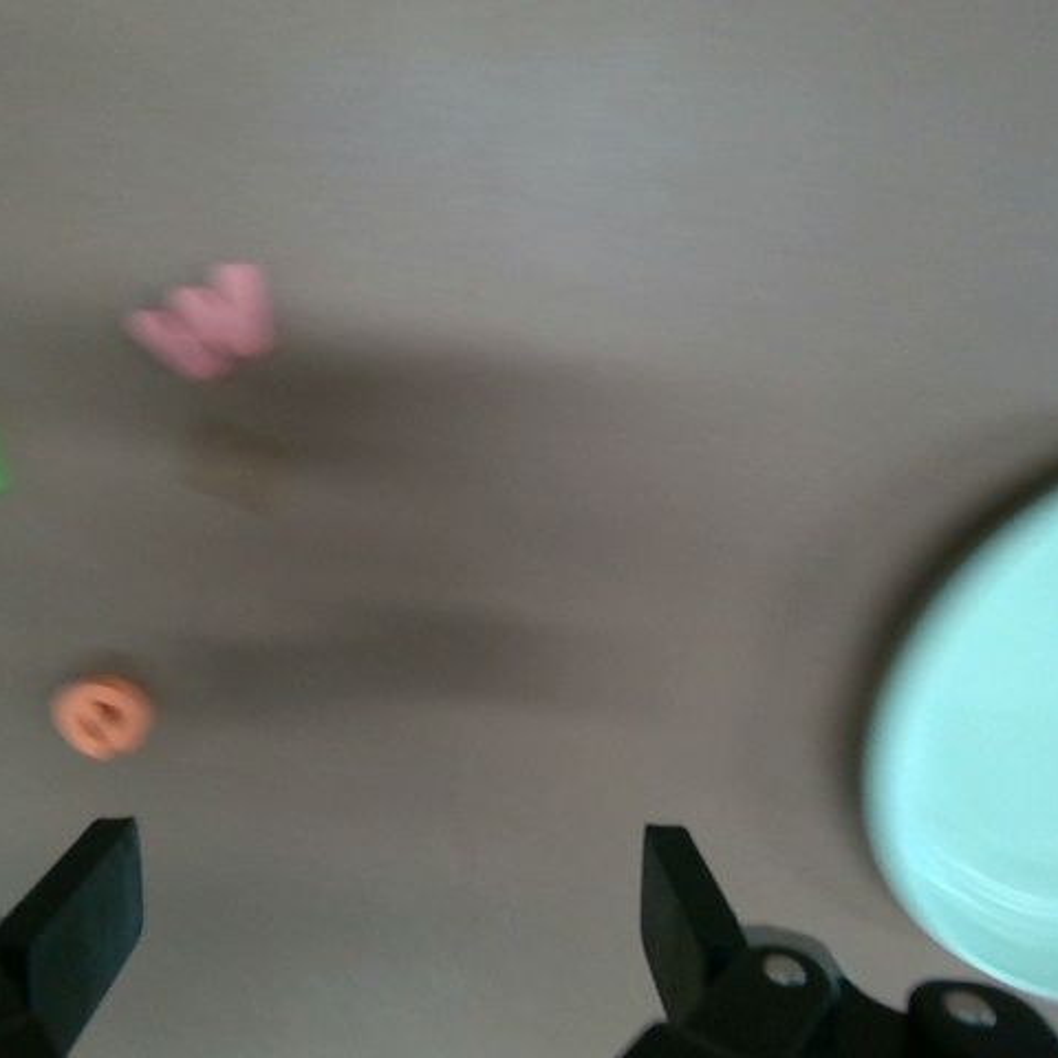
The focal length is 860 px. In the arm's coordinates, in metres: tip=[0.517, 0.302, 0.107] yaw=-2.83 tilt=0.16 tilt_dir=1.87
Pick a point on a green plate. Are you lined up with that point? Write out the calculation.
Green plate: at (1048, 748)
Spot straight below the gripper: (417, 624)
Offset right in the picture ≈ 0.206 m
Offset up in the picture ≈ -0.044 m
Picture right, in the arm's axes = (cos(yaw), sin(yaw)) = (cos(-2.83), sin(-2.83)) = (-0.952, -0.307)
Picture up, in the arm's axes = (-sin(yaw), cos(yaw)) = (0.307, -0.952)
Move = offset right · picture right + offset up · picture up = 0.206 · (-0.952, -0.307) + (-0.044) · (0.307, -0.952) = (-0.210, -0.021) m
Target = tip + move = (0.517, 0.302) + (-0.210, -0.021) = (0.307, 0.281) m
Distance to move = √((-0.210)² + (-0.021)²) = 0.211 m
Lined up (within 0.02 m)? 0.211 ≥ 0.02, so no
